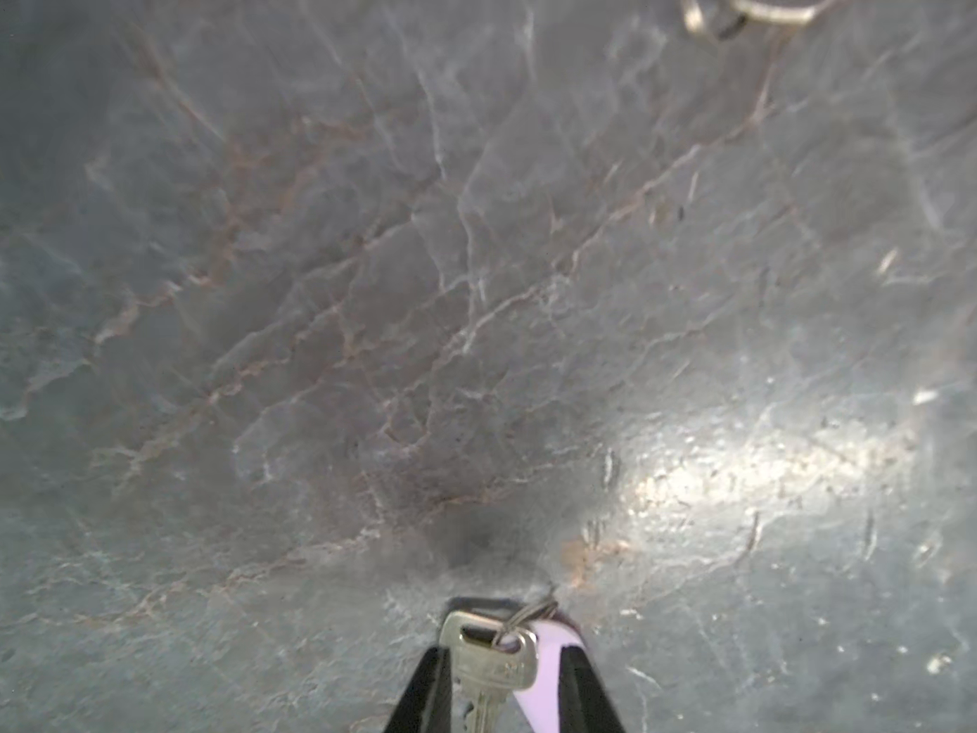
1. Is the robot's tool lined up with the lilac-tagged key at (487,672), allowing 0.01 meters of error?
no
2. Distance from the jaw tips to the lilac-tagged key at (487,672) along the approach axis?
The lilac-tagged key at (487,672): 1.8 centimeters.
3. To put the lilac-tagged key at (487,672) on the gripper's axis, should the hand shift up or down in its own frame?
The gripper should go down.
